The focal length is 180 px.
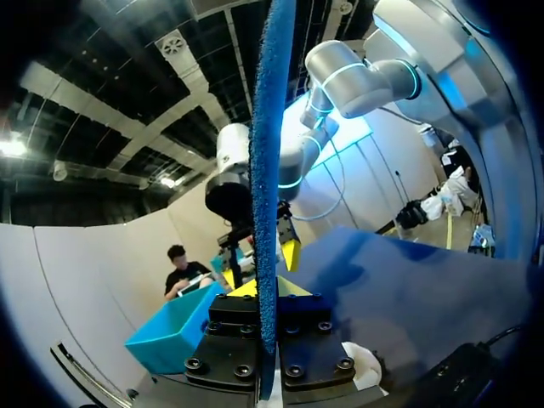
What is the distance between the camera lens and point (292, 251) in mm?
213

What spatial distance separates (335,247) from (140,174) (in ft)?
19.42

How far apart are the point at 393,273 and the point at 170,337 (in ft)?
1.87

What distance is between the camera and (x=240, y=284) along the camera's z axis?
252mm

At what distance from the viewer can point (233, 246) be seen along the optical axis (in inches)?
11.38

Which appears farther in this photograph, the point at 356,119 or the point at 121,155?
the point at 121,155

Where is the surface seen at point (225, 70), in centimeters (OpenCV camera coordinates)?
(-95.1, -291.1, 291.1)

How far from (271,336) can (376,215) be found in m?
2.40

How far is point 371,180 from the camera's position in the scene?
200.0 cm

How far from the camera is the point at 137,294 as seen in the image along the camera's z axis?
5.135ft

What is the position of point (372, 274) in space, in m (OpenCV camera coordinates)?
(0.276, 0.180, 0.406)

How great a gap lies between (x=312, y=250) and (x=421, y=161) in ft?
7.62

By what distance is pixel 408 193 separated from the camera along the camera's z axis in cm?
191.9

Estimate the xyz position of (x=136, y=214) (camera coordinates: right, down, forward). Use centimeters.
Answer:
(-444.3, 21.1, 475.6)

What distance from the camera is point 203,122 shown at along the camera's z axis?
429.8 cm

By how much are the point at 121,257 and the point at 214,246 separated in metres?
1.34

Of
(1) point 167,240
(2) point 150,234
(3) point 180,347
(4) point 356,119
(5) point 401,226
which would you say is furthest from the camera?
(1) point 167,240

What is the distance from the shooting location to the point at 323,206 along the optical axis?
2128 mm

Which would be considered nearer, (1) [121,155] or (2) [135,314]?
(2) [135,314]

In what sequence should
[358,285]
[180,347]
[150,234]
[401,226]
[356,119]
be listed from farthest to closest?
[150,234], [401,226], [356,119], [358,285], [180,347]

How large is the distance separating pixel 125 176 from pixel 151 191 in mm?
1521

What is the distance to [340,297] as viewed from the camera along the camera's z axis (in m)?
0.40

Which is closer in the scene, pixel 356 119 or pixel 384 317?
pixel 384 317
